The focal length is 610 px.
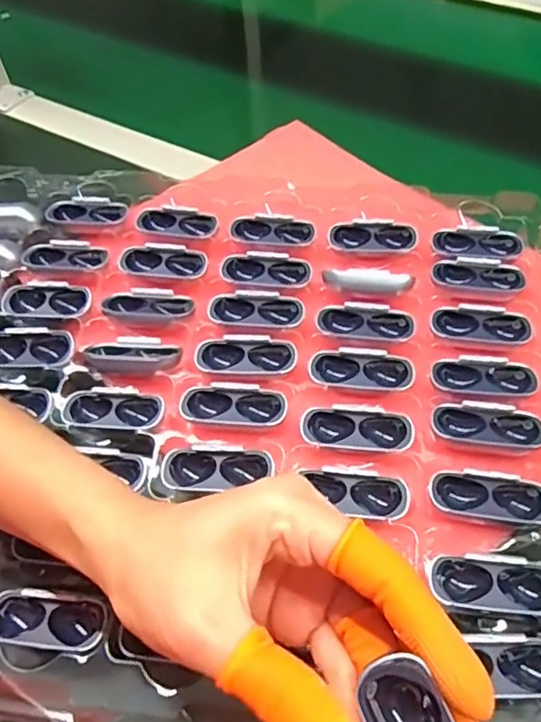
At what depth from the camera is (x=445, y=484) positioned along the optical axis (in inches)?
12.08

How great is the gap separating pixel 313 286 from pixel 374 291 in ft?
0.13

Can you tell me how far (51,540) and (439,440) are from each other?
196mm

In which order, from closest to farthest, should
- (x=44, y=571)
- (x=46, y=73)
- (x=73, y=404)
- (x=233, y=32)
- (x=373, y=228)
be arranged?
(x=44, y=571) → (x=73, y=404) → (x=373, y=228) → (x=46, y=73) → (x=233, y=32)

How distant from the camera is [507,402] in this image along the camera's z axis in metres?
0.33

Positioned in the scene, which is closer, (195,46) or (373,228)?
(373,228)

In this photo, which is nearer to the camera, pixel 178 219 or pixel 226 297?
pixel 226 297

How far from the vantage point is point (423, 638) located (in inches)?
6.74

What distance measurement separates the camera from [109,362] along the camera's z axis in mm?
364

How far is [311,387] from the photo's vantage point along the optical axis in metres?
0.35

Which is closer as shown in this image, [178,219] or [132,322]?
[132,322]

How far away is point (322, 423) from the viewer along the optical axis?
1.100 ft

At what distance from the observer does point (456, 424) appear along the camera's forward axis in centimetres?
32.5

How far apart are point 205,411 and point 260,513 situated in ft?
0.54

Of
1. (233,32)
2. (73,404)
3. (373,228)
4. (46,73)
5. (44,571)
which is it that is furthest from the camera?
(233,32)

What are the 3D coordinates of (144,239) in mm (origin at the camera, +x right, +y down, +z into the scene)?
(-87, -84, 428)

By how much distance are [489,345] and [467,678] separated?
0.759ft

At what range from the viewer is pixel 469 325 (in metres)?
0.37

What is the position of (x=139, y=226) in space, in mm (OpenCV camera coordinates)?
(-93, -95, 437)

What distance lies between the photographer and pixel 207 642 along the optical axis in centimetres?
17.5

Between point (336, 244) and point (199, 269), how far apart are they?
0.09 meters

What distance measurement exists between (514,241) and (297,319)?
0.16 metres

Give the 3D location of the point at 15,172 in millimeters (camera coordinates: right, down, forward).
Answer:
(-190, -140, 465)
